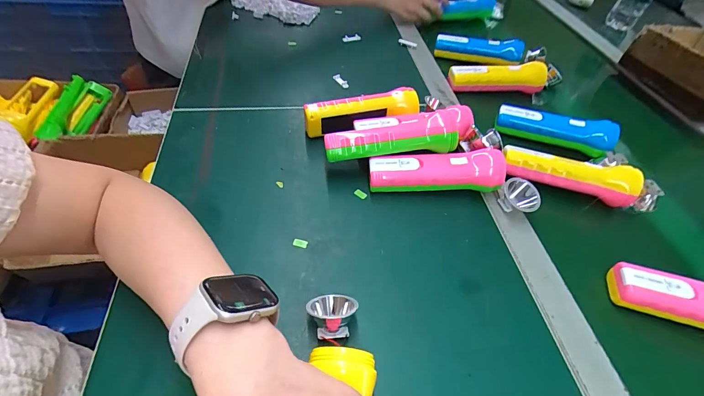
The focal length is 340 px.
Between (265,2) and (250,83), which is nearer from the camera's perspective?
(265,2)

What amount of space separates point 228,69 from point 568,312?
76.8 cm

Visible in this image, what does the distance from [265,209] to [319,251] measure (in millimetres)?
82

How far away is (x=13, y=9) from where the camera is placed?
0.98m

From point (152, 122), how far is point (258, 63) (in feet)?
0.84

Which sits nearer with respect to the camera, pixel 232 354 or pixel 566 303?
pixel 232 354

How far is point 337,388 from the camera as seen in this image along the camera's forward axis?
0.21 metres

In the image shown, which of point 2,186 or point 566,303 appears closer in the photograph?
point 2,186

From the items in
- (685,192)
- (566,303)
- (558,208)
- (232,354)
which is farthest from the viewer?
(685,192)

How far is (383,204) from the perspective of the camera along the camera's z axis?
1.301 feet

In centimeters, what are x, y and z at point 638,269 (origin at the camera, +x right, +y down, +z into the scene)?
(27.9, 7.0, 32.7)

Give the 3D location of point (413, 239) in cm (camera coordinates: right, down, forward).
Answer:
(6.7, 4.6, 36.6)

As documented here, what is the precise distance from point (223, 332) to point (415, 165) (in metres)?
0.27

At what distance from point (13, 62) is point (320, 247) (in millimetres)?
1342

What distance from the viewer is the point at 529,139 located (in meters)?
0.46

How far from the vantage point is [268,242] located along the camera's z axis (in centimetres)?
35.0

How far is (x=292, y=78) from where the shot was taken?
701 mm

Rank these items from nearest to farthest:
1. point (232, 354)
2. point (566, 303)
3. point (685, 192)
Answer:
point (232, 354)
point (566, 303)
point (685, 192)

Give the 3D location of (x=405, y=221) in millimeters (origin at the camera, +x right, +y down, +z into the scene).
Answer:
(60, 27, 380)

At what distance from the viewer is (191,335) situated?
7.82 inches

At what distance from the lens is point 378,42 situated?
0.62 meters

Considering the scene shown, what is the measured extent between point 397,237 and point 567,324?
0.18m

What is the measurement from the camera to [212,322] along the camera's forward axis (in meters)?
0.20
